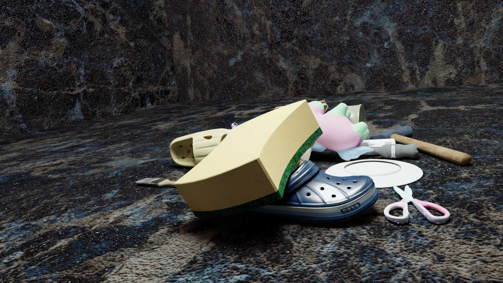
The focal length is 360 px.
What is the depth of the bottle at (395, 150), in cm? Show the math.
Endpoints: (365, 154), (418, 154)
Real size ≈ 13.2 cm
Size in the image = 418 − 365 = 53 px
Depth = focal length × real size / size in the image = 360 × 13.2 / 53 = 89.7 cm
